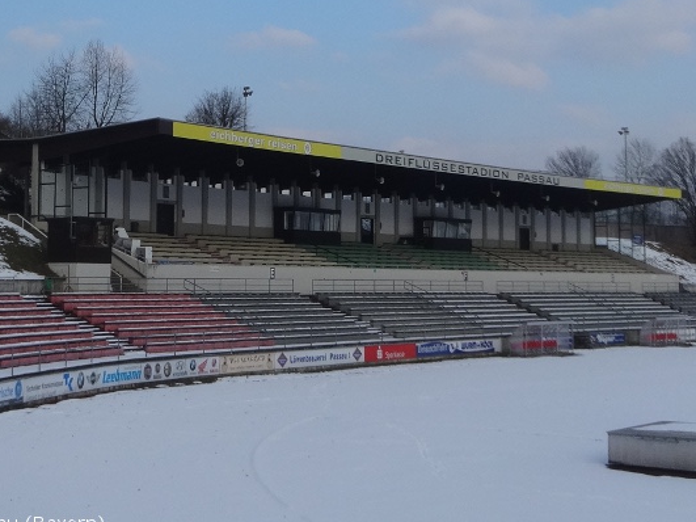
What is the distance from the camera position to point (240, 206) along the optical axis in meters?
49.3

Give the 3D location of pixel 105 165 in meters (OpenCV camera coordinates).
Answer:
(-11.53, -4.53, 43.46)

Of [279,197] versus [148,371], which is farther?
[279,197]

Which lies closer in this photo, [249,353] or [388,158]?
[249,353]

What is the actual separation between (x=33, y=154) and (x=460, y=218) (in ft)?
95.2

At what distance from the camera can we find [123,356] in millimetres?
29476

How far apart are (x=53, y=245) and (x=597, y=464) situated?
27.3 m

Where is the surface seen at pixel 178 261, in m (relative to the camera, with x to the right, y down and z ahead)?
(-7.40, 0.02, 40.05)

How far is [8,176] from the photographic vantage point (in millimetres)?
54184

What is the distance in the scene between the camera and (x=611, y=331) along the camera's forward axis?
48.7 meters

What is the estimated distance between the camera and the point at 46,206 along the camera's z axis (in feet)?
139

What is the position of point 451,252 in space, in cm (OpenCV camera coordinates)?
(646, -54, 5682)

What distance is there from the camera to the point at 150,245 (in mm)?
41402

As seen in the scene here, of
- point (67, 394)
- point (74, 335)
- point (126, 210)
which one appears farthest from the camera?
point (126, 210)

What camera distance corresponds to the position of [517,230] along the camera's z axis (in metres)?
65.0

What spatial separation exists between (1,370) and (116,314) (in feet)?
29.2

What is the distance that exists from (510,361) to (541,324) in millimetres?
4542

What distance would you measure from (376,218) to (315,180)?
584 cm

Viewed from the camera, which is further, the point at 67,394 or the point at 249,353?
the point at 249,353

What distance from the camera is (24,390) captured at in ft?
75.8

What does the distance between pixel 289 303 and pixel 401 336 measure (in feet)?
17.1

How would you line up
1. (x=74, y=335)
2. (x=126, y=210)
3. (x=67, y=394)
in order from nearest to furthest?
(x=67, y=394) → (x=74, y=335) → (x=126, y=210)

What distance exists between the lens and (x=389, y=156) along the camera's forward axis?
4683 cm
